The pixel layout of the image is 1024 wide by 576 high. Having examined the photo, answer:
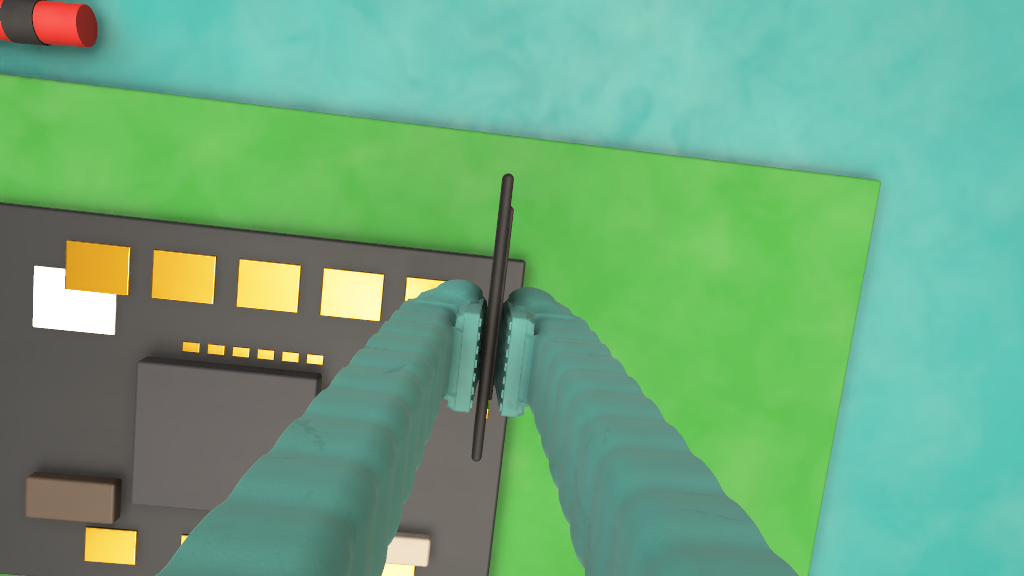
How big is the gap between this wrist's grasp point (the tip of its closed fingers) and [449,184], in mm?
148

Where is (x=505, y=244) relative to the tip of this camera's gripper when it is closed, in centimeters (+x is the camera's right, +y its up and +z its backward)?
(0.6, 3.9, 3.3)

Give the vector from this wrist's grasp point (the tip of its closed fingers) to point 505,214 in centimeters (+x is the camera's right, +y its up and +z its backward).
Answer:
(0.6, 5.0, 3.5)

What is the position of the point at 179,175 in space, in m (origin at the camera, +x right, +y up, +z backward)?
(-0.187, 0.063, -0.414)

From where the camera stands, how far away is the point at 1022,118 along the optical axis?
441mm

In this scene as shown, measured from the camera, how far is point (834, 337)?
0.447 m

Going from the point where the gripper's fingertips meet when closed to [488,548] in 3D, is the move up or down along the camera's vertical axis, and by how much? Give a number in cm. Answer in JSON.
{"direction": "down", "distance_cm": 13.6}

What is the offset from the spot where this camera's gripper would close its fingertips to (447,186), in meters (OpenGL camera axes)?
(-0.028, 0.081, -0.120)

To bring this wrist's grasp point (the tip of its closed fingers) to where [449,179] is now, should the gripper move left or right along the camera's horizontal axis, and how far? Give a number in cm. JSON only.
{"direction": "left", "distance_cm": 2.7}

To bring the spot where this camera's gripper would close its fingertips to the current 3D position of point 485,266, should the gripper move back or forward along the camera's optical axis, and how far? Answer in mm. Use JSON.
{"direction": "forward", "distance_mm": 120}

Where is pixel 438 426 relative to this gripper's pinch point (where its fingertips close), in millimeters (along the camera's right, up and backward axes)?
(-35, -59, -132)

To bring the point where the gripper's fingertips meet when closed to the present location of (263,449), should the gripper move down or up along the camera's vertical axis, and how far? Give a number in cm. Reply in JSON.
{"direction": "down", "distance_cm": 6.9}

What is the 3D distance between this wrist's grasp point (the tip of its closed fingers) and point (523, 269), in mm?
127

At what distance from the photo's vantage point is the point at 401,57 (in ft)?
1.371

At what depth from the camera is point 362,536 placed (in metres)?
0.119

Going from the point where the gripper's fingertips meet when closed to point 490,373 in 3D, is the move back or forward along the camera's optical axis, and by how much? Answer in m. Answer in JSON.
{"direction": "back", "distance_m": 0.026}

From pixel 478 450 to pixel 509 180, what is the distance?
0.102 metres

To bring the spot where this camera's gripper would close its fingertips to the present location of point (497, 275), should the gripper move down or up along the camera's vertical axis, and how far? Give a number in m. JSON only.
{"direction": "up", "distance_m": 0.028}
